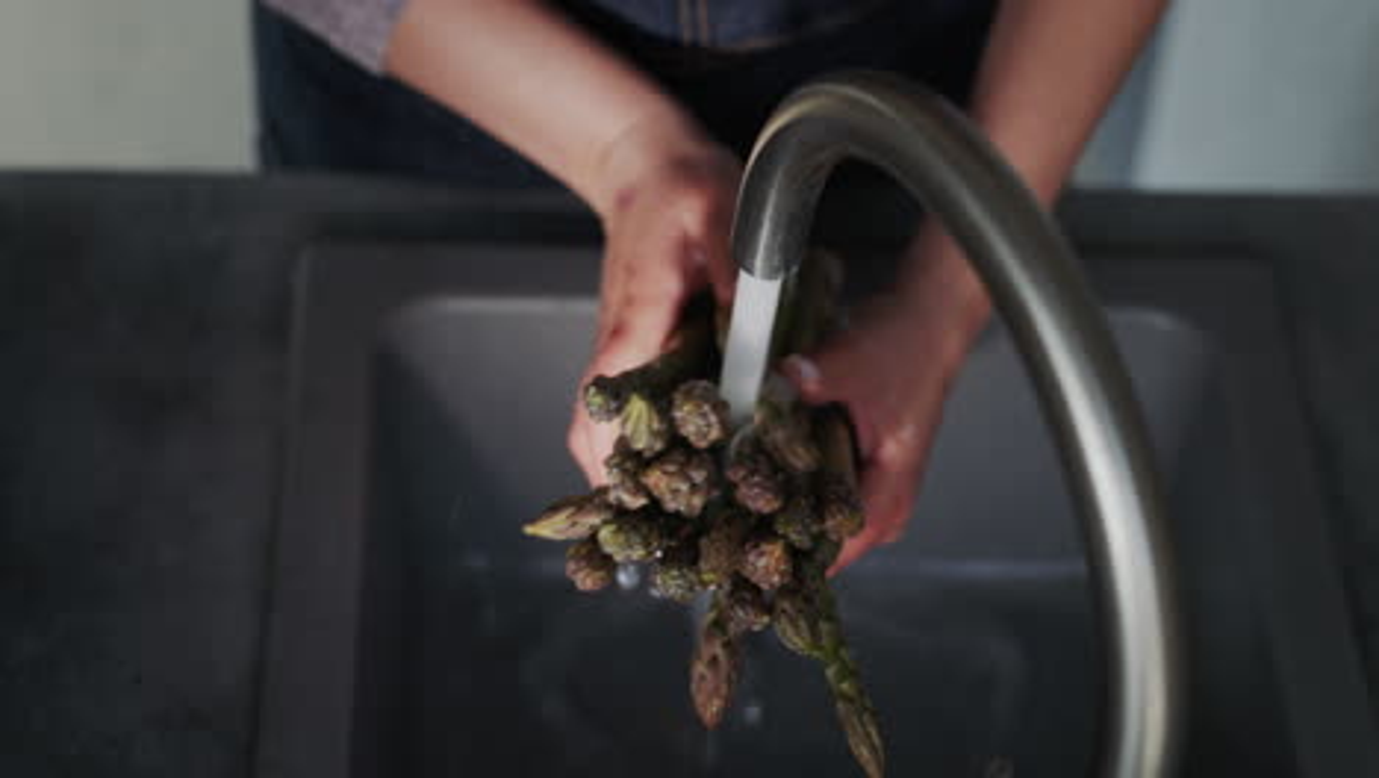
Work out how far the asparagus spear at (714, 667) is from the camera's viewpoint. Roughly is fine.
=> 81cm.
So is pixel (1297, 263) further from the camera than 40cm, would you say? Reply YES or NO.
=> YES.
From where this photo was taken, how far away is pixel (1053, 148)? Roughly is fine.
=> 99cm.
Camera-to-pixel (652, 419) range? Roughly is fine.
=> 82cm.
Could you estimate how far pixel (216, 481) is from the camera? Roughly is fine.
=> 93cm.
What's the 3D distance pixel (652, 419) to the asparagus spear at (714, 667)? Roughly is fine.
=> 10cm.
